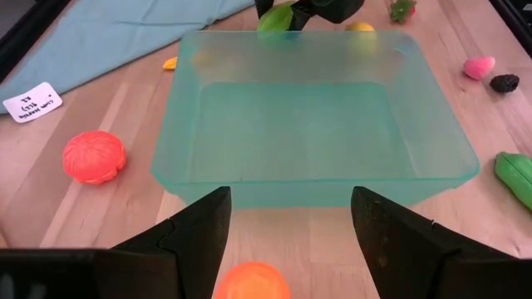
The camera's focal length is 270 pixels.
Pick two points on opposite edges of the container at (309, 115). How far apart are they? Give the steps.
True size ≈ 24.9 cm
Edge pixels: (164, 120), (455, 120)
Apparent size = 455 − 164 = 291 px
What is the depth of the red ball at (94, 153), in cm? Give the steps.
True size ≈ 4.9 cm
Edge pixels: (94, 131), (94, 183)
Apparent size = 183 − 131 = 52 px
Depth = focal length × true size / apparent size = 270 × 4.9 / 52 = 25.4 cm
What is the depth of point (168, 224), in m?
0.071
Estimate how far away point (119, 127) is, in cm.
29.8
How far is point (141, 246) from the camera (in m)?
0.060
